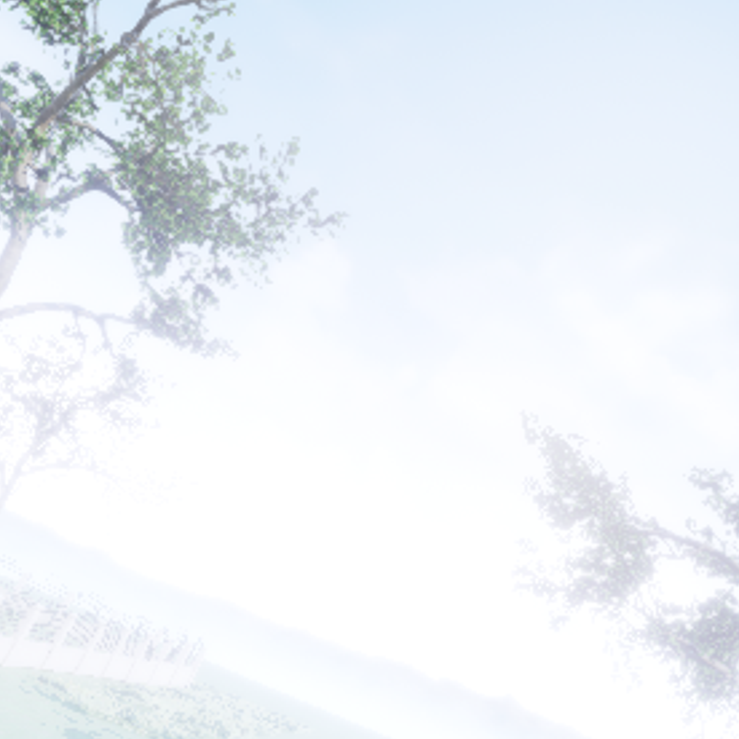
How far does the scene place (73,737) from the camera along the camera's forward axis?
2761cm

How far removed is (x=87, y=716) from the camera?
3260 centimetres

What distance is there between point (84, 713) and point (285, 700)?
51622mm

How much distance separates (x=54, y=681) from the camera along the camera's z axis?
3730cm

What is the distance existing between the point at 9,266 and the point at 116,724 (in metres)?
19.8

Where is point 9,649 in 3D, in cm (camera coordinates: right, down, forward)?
(-1279, 1048, 3601)

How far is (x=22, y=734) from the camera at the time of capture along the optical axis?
2508 centimetres

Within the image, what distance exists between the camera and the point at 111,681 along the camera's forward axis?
44.6 m

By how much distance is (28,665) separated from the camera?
124 feet

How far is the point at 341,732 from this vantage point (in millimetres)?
70372

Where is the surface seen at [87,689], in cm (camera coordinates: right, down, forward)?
(-1062, 1282, 3787)

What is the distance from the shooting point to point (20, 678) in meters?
34.6

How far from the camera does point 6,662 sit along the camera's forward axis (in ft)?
118

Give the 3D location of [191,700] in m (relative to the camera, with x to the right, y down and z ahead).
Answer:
(-8.84, 18.02, 50.23)
